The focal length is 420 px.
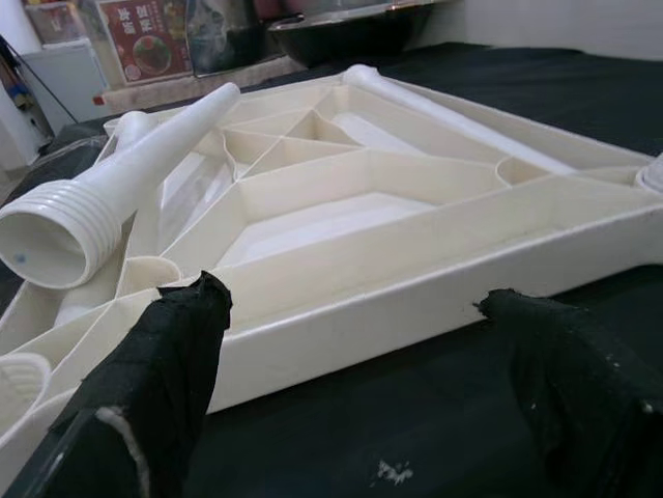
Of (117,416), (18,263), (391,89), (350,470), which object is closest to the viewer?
(117,416)

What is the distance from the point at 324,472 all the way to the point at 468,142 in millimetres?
232

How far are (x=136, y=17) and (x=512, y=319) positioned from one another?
1.15 metres

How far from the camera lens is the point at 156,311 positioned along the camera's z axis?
3.07 inches

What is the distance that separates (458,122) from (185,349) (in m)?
0.29

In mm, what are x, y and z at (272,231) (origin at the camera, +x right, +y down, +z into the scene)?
(-38, -12, 252)

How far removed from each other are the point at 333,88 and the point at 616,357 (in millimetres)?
463

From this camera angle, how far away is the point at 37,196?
19.7cm

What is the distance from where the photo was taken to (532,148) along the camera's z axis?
0.27m

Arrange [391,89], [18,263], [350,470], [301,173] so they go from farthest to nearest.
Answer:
[391,89]
[301,173]
[18,263]
[350,470]

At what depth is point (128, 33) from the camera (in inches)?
38.32

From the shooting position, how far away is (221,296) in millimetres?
98

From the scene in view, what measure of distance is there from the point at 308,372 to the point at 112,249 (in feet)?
0.45

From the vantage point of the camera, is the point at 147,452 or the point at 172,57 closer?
the point at 147,452

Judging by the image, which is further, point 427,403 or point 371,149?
point 371,149

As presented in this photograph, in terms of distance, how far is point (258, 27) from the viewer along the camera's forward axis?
104.4 centimetres

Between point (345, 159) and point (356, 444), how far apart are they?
0.18 m

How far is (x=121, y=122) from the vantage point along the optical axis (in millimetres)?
427

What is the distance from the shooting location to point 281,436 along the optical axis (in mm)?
147

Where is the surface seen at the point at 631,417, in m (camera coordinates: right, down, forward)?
(0.041, 0.023, 0.059)

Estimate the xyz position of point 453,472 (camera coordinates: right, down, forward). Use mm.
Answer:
(35, 65, 124)

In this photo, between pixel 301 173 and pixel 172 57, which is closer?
pixel 301 173

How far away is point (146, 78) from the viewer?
1.02m
